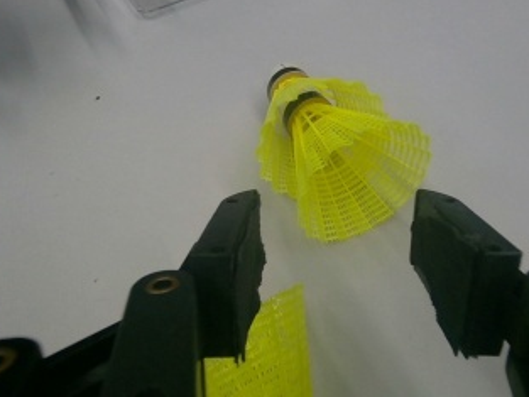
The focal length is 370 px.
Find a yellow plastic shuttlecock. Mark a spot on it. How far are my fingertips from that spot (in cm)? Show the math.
Where the fingertips would meet: at (334, 215), depth ~ 11.2 cm
Yellow plastic shuttlecock: at (321, 122), depth ~ 16.2 cm
Ahead = object depth - fingertip depth = 16.2 - 11.2 = 5.0 cm
Right of the fingertips ~ -0.1 cm
Down from the fingertips ~ -3.8 cm
Distance = sqrt(ahead**2 + right**2 + down**2) = sqrt(5.0**2 + (-0.1)**2 + (-3.8)**2) = 6.3 cm
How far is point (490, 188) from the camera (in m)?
0.195
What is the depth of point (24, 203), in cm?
19.2
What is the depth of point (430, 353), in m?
0.152
